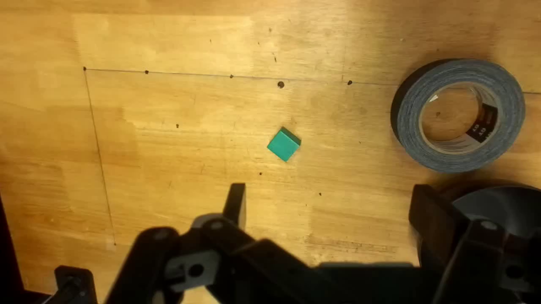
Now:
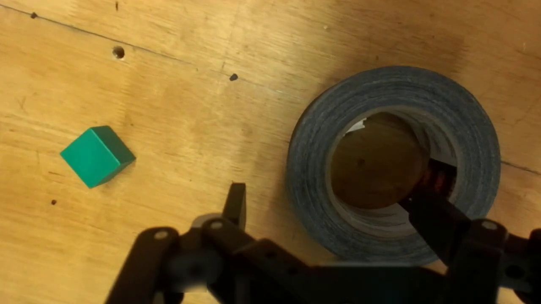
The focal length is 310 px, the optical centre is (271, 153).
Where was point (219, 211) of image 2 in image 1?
[354, 159]
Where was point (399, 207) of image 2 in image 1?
[466, 135]
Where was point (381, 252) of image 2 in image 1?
[459, 162]
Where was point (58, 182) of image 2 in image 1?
[261, 162]
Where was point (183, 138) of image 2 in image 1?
[326, 123]
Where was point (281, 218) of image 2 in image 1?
[393, 156]
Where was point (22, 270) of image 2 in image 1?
[250, 212]
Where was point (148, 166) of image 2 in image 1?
[308, 143]
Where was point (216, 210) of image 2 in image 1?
[352, 159]
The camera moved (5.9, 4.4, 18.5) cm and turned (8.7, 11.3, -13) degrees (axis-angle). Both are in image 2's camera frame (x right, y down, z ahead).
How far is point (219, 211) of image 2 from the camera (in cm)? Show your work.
Match in image 1: (354, 159)
Lens distortion: small
Without the rotation = (354, 159) rotated by (-8.7, -11.3, 13) degrees = (284, 217)
Shift in x = 284 - 219 = 65 px
Pixels from centre = 284 - 271 = 13 px
Depth = (focal length * move right - pixels from centre * move ahead) / shift = (310 * 5.9 - 13 * 18.5) / 65 = (1829 - 240.5) / 65 = 1588.5 / 65 = 24.4 cm
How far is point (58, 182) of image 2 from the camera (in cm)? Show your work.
Match in image 1: (261, 162)
Lens distortion: small
Without the rotation = (261, 162) rotated by (-8.7, -11.3, 13) degrees = (191, 201)
Shift in x = 191 - 58 = 133 px
Pixels from centre = 191 - 271 = -80 px
Depth = (focal length * move right - pixels from centre * move ahead) / shift = (310 * 5.9 - (-80) * 18.5) / 133 = (1829 - (-1480)) / 133 = 3309 / 133 = 24.9 cm
